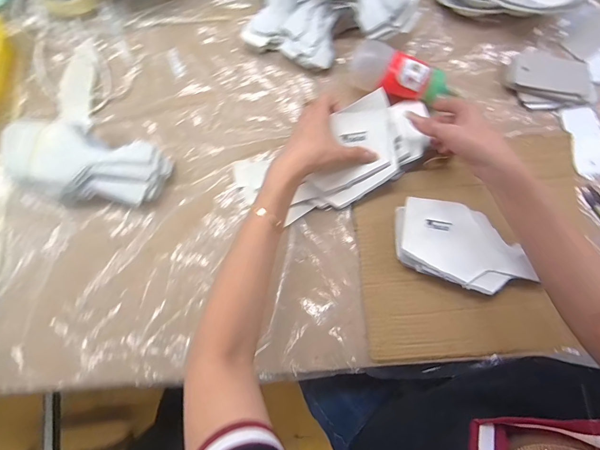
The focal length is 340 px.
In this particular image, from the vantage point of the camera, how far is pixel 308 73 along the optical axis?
1.686ft

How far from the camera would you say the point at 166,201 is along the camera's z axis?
19.90 inches

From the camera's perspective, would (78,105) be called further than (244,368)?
Yes

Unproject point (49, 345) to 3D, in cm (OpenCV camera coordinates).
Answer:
(-32.0, 15.6, 48.2)

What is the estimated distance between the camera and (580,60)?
18.41 inches

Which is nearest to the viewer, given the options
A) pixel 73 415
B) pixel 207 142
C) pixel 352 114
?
pixel 352 114

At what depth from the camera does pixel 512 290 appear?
0.417 m

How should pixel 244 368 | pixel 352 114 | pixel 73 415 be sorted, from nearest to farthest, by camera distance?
pixel 244 368, pixel 352 114, pixel 73 415

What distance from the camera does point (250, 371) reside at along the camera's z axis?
1.093ft

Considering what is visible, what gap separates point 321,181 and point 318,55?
191 mm

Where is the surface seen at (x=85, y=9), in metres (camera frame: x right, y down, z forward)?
(-0.322, -0.328, 0.560)

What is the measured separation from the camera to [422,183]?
0.477 m

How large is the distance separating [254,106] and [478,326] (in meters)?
0.438

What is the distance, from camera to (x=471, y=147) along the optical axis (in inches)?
14.44

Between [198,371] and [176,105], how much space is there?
0.384m

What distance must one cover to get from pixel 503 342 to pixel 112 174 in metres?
0.556

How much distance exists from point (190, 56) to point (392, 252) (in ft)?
1.355

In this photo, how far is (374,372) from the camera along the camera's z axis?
17.23 inches

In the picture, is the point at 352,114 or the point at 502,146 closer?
the point at 502,146

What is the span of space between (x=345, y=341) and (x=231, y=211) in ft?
0.769

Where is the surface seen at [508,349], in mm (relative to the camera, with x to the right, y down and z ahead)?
(269, 160, 412)

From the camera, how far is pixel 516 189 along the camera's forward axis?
35.4 centimetres

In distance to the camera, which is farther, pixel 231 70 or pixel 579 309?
pixel 231 70
